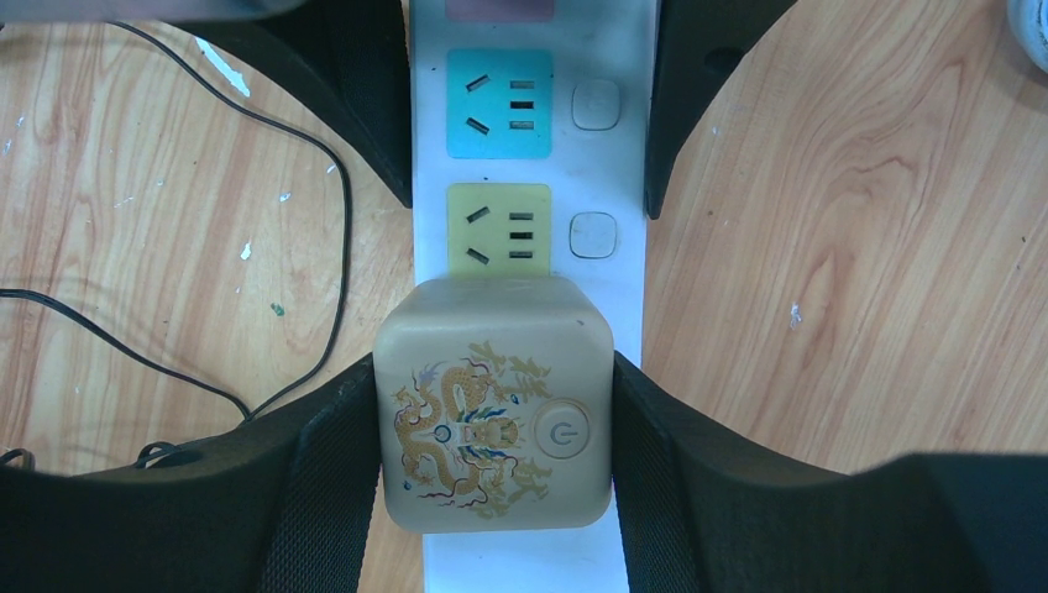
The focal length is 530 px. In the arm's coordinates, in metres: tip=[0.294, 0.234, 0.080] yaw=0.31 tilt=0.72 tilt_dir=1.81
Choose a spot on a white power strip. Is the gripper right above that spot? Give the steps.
White power strip: at (583, 40)
Where the gripper would land: (498, 363)
Error right in the image: about 0.027 m
Error up in the image: about 0.095 m
Image right, in the arm's axes = (cos(yaw), sin(yaw)) = (cos(0.31), sin(0.31)) = (0.952, 0.305)
Image up, in the arm's axes = (-sin(yaw), cos(yaw)) = (-0.305, 0.952)
Move = error right * image right + error up * image up = 0.027 * (0.952, 0.305) + 0.095 * (-0.305, 0.952) = (-0.003, 0.099) m
New position = tip + move = (0.294, 0.234) + (-0.003, 0.099) = (0.291, 0.333) m
Distance to move = sqrt((-0.003)^2 + 0.099^2) = 0.099 m
Lined up (within 0.02 m)? 0.099 >= 0.02, so no
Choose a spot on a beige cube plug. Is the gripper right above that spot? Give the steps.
Beige cube plug: at (492, 345)
Where the gripper would land: (498, 363)
Error right in the image: about -0.002 m
Error up in the image: about 0.012 m
Image right, in the arm's axes = (cos(yaw), sin(yaw)) = (cos(0.31), sin(0.31)) = (0.952, 0.305)
Image up, in the arm's axes = (-sin(yaw), cos(yaw)) = (-0.305, 0.952)
Move = error right * image right + error up * image up = -0.002 * (0.952, 0.305) + 0.012 * (-0.305, 0.952) = (-0.006, 0.011) m
New position = tip + move = (0.294, 0.234) + (-0.006, 0.011) = (0.288, 0.245) m
Distance to move = sqrt((-0.006)^2 + 0.011^2) = 0.013 m
Lined up (within 0.02 m)? 0.013 < 0.02, so yes
